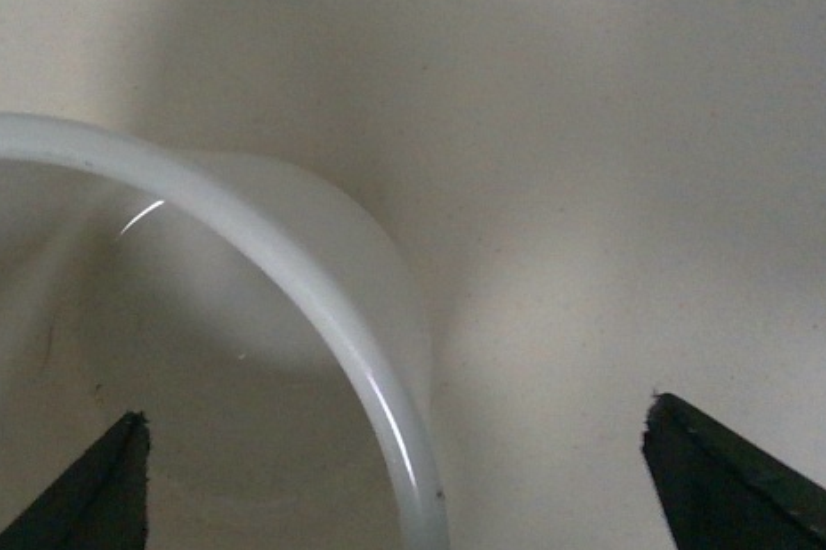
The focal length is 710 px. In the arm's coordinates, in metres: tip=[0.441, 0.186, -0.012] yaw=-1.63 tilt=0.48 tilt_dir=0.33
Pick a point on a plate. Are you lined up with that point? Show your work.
Plate: pixel (255, 340)
Going straight down, the gripper lands at: (396, 337)
Error right in the picture ≈ -0.031 m
Error up in the picture ≈ -0.001 m
Picture right, in the arm's axes = (cos(yaw), sin(yaw)) = (cos(-1.63), sin(-1.63)) = (-0.059, -0.998)
Picture up, in the arm's axes = (-sin(yaw), cos(yaw)) = (0.998, -0.059)
Move = error right × picture right + error up × picture up = -0.031 × (-0.059, -0.998) + (-0.001) × (0.998, -0.059) = (0.001, 0.031) m
Target = tip + move = (0.441, 0.186) + (0.001, 0.031) = (0.442, 0.217) m
Length of the move = √(0.001² + 0.031²) = 0.031 m
Lined up (within 0.02 m)? 0.031 ≥ 0.02, so no
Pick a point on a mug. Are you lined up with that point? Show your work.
Mug: pixel (326, 269)
Going straight down, the gripper lands at: (396, 337)
Error right in the picture ≈ -0.002 m
Error up in the picture ≈ 0.024 m
Picture right, in the arm's axes = (cos(yaw), sin(yaw)) = (cos(-1.63), sin(-1.63)) = (-0.059, -0.998)
Picture up, in the arm's axes = (-sin(yaw), cos(yaw)) = (0.998, -0.059)
Move = error right × picture right + error up × picture up = -0.002 × (-0.059, -0.998) + 0.024 × (0.998, -0.059) = (0.024, 0.001) m
Target = tip + move = (0.441, 0.186) + (0.024, 0.001) = (0.465, 0.187) m
Length of the move = √(0.024² + 0.001²) = 0.024 m
Lined up (within 0.02 m)? 0.024 ≥ 0.02, so no
